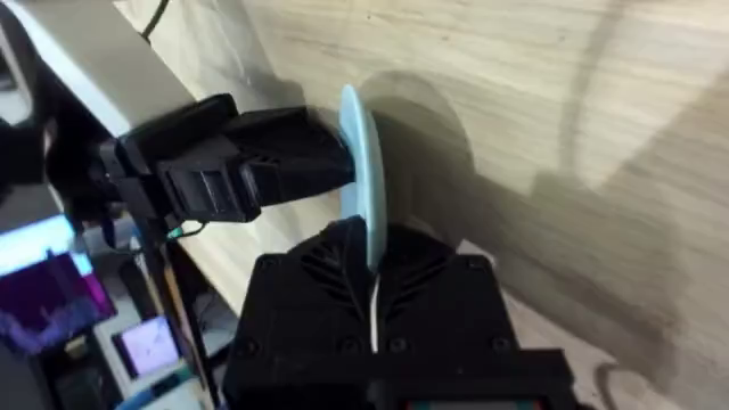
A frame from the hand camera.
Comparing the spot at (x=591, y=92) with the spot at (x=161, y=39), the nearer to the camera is the spot at (x=591, y=92).
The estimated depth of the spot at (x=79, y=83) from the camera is 23.7 cm.
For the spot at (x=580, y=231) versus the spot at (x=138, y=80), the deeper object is the spot at (x=138, y=80).
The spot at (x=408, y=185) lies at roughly 23.0 cm from the camera.
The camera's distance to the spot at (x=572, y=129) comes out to 15.1 cm.
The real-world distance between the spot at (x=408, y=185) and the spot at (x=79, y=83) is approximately 19.6 cm.
